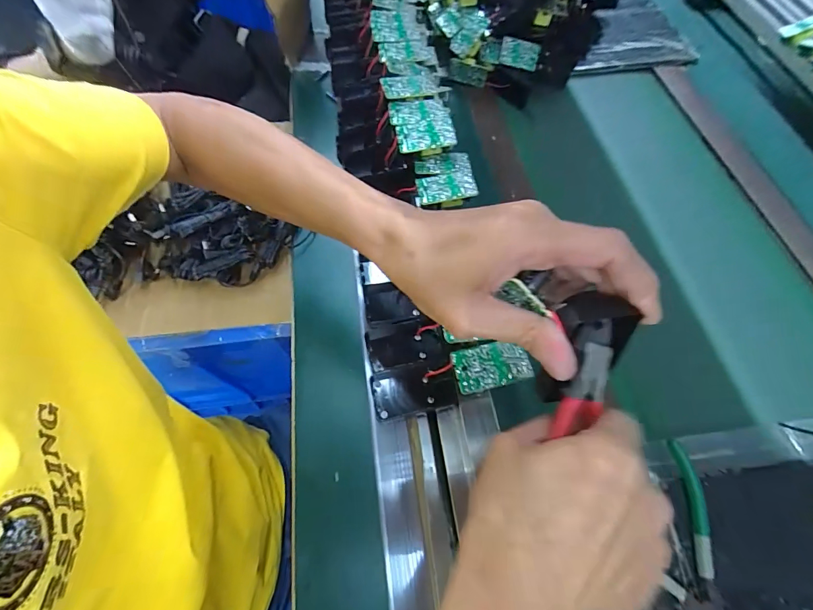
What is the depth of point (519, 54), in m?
0.592
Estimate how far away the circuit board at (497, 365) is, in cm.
31.7
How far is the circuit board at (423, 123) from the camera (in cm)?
43.0
